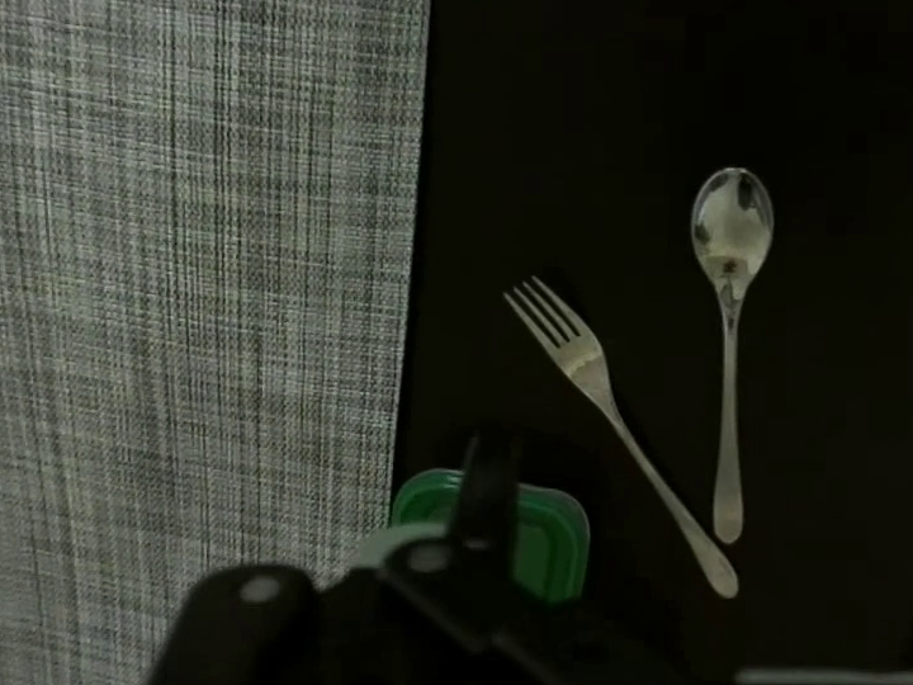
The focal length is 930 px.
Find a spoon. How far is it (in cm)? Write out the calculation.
Location: (732, 212)
Edges: (732, 168), (732, 542)
Size in pixels = 542 - 168 = 374 px
Actual size ≈ 17.2 cm
Depth = focal length · actual size / size in pixels = 930 · 17.2 / 374 = 42.8 cm
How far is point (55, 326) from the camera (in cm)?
44.0
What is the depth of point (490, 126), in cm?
39.6
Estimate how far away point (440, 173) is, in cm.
40.6
